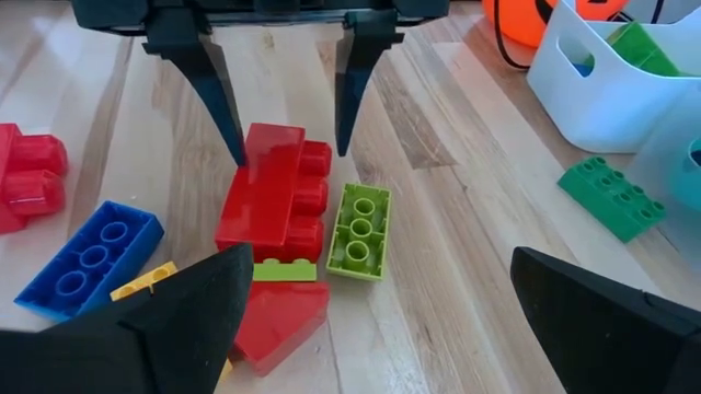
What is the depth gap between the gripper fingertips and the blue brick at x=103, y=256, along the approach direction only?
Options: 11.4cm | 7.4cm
7.4cm

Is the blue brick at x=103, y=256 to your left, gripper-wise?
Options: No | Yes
Yes

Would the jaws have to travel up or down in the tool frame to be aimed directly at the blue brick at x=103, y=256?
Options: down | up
down

